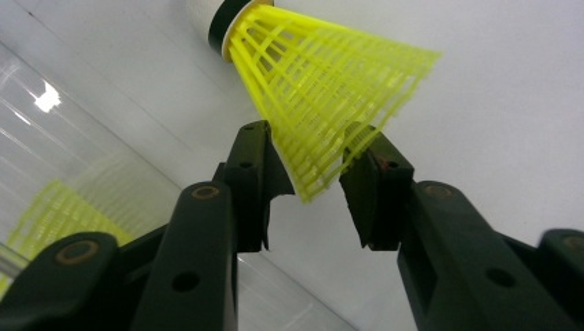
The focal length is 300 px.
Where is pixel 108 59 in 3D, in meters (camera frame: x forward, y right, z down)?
(0.117, -0.073, -0.042)

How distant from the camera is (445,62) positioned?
131mm

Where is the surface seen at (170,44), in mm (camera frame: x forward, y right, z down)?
(118, -48, -48)

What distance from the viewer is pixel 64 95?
119 mm

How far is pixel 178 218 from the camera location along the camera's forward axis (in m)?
0.065

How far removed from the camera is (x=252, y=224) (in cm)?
7.7

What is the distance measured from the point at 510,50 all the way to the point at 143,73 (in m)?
0.158

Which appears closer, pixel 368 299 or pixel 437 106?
pixel 437 106

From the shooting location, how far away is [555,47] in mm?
134

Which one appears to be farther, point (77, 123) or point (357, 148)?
point (77, 123)

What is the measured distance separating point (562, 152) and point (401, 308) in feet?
0.381

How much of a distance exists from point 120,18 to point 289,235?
4.57 inches

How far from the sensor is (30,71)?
0.115 metres

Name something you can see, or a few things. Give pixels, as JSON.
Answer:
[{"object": "mesh skirt", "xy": [324, 83]}]

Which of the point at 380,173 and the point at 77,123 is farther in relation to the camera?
the point at 77,123

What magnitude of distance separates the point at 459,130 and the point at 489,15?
50mm

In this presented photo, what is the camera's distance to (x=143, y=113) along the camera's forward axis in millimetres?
124

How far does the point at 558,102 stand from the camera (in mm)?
141
